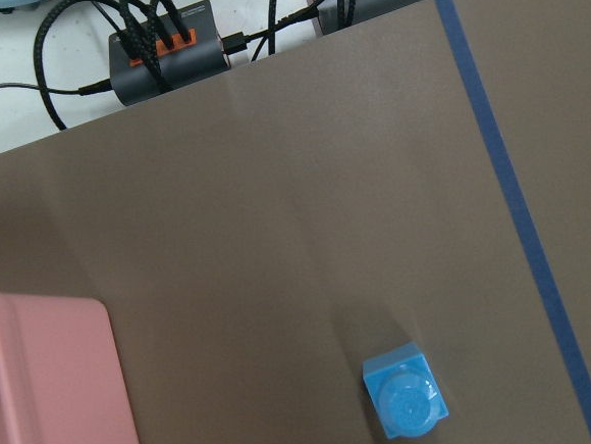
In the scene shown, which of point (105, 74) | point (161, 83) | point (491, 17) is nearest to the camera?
point (491, 17)

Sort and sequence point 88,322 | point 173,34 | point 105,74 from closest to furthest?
point 88,322 < point 173,34 < point 105,74

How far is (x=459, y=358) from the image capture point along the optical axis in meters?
0.261

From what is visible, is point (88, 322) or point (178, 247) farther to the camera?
point (178, 247)

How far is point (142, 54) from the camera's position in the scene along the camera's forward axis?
32.0 centimetres

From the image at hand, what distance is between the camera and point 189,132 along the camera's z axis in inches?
11.62

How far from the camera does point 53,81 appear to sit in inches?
16.95

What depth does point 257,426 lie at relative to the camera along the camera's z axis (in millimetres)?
270

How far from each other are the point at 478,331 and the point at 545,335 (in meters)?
0.036

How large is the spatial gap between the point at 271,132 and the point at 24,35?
0.305 meters

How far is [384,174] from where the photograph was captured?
277 millimetres

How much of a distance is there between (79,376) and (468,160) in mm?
237

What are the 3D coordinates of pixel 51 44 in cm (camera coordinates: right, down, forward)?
(-22.4, -16.3, 43.6)

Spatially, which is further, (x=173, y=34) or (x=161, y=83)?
(x=173, y=34)

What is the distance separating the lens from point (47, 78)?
432 mm

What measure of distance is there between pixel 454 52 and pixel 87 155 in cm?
23.6

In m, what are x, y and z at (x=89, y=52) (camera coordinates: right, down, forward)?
(-0.187, -0.153, 0.429)

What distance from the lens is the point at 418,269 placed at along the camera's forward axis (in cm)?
26.9

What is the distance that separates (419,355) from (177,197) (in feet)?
0.548

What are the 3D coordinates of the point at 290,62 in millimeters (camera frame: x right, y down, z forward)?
(-3, -99, 292)

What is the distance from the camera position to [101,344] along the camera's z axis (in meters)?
0.264

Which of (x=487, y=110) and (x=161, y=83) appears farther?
(x=161, y=83)

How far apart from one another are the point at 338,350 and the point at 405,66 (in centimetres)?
17.3
